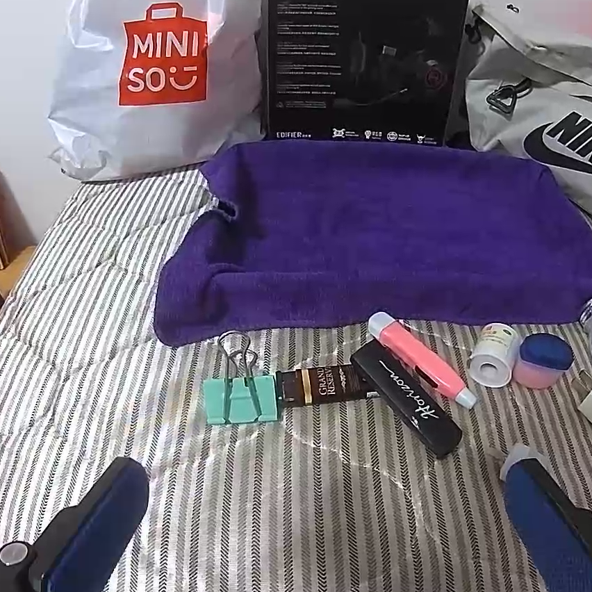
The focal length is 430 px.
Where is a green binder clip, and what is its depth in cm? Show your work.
Position in the image: (231, 401)
Opposite edges: (207, 379), (270, 375)
Size in pixels = √((270 − 207)² + (379 − 375)²) = 63 px
True size ≈ 3.7 cm
Depth = focal length × true size ÷ size in pixels = 430 × 3.7 ÷ 63 = 25.3 cm
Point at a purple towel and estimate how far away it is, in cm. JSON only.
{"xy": [316, 234], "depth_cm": 34.6}
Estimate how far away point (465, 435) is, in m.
0.240
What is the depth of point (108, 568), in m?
0.078
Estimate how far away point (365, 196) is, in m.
0.389
